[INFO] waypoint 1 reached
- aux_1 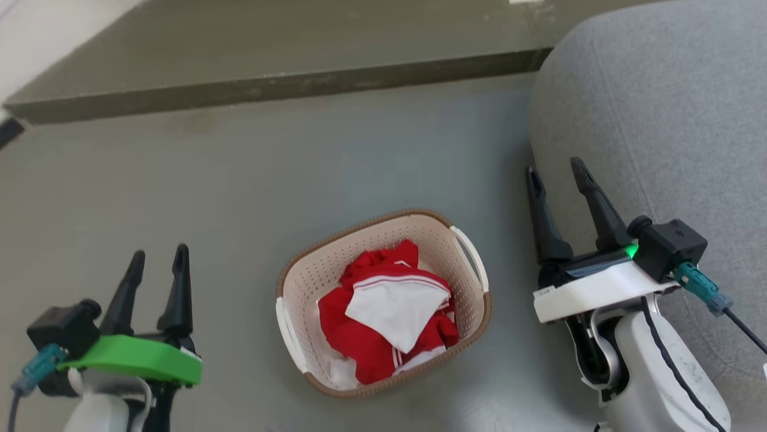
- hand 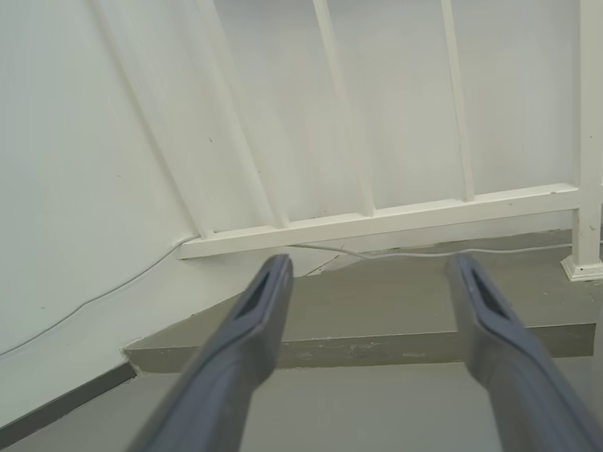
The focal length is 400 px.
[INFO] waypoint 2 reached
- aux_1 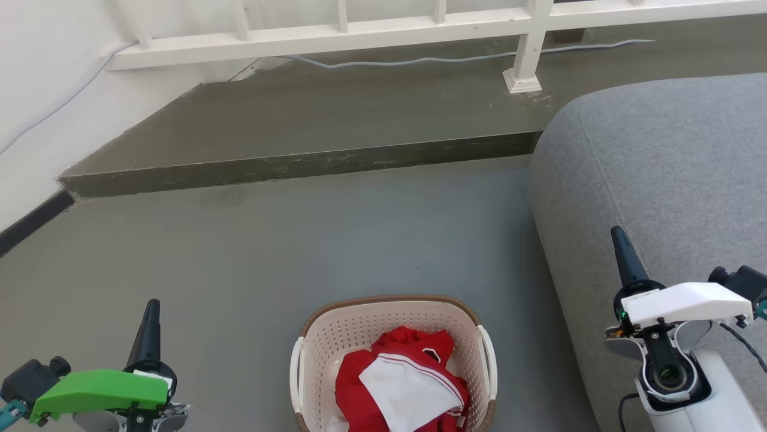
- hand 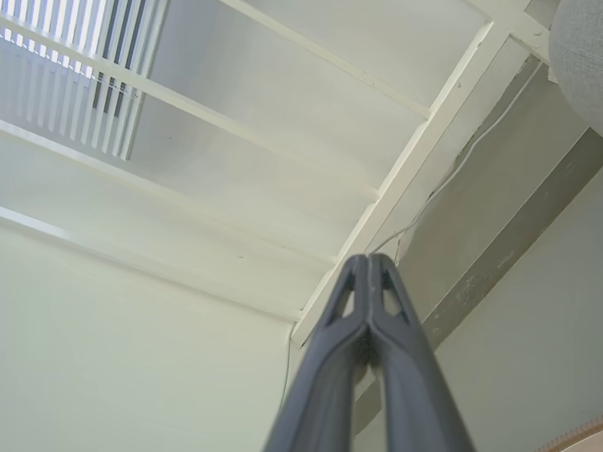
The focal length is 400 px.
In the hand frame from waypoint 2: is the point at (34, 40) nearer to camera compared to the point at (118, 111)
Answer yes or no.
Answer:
Yes.
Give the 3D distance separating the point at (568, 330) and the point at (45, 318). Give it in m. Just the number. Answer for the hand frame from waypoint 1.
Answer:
0.976
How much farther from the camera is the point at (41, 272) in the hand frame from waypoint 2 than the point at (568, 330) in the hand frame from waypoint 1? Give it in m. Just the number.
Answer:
0.315
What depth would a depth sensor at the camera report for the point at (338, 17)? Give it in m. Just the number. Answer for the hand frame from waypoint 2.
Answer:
0.832
